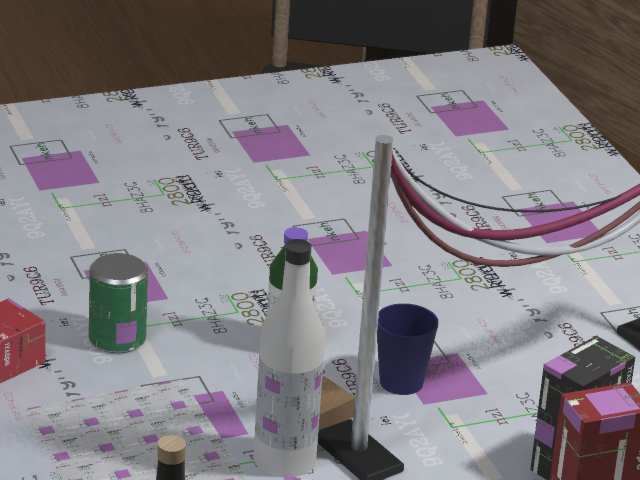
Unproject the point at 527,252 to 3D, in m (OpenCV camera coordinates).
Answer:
(0.253, 0.015, 3.076)

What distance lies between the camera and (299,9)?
16.066ft

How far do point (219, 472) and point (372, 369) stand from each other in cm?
22.3

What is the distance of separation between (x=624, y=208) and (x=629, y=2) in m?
2.017

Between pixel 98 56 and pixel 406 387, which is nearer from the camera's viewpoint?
pixel 406 387

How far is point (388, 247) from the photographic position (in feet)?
11.491

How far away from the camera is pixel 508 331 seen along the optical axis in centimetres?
333.5

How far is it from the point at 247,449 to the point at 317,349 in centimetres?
19.5

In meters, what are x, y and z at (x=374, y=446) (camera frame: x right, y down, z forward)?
(0.066, 0.251, 3.066)

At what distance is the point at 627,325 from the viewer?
3337mm

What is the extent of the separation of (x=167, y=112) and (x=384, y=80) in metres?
0.361

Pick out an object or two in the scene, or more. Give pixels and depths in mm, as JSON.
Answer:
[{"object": "bottle", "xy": [290, 373], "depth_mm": 2950}, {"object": "can", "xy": [118, 302], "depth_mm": 3190}]

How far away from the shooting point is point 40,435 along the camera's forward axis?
10.070 ft

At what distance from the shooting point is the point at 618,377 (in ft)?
9.858

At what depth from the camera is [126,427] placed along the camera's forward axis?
3.095 meters

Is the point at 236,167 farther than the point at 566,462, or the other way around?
the point at 236,167

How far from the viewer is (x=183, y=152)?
3700 mm

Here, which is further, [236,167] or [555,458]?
[236,167]
